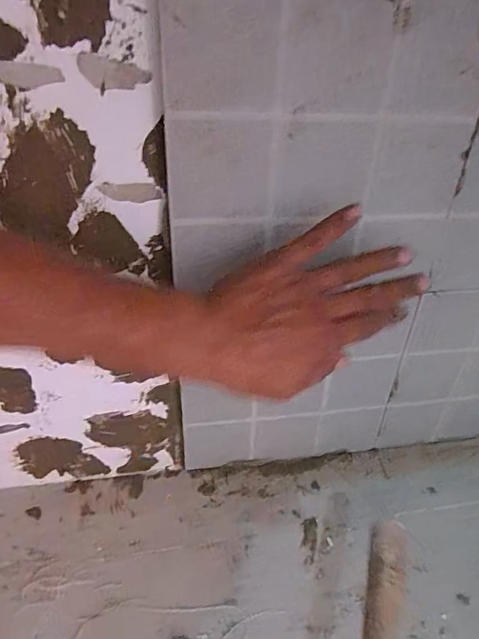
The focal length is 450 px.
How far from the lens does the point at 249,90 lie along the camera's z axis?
1.025 feet

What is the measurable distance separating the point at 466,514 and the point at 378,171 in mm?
422

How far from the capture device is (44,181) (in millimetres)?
357

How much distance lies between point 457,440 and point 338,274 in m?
0.42

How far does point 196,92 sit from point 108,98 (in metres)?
0.07

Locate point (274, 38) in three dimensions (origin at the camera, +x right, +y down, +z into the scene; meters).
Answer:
(0.023, -0.188, 0.292)

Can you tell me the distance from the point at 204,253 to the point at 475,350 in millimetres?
338

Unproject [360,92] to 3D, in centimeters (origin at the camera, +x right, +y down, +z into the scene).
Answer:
(9.1, -17.0, 32.7)

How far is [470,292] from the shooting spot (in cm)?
45.9

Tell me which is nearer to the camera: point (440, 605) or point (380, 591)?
point (380, 591)

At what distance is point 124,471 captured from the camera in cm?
56.3

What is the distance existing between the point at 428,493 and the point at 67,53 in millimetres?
587

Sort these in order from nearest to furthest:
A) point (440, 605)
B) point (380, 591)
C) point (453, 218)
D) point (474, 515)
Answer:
point (380, 591) < point (453, 218) < point (440, 605) < point (474, 515)

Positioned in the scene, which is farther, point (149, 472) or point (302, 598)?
point (149, 472)

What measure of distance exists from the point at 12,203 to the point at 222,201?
0.17 metres

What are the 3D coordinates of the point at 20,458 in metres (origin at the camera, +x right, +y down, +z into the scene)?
(-0.254, 0.162, 0.531)

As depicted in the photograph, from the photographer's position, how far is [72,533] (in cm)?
50.2

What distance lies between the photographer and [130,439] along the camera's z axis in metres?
0.54

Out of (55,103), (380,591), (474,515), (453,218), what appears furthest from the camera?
(474,515)

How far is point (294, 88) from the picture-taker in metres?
0.32

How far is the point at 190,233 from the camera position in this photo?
380 millimetres

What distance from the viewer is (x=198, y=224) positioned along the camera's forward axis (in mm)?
377

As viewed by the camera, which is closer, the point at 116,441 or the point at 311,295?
the point at 311,295
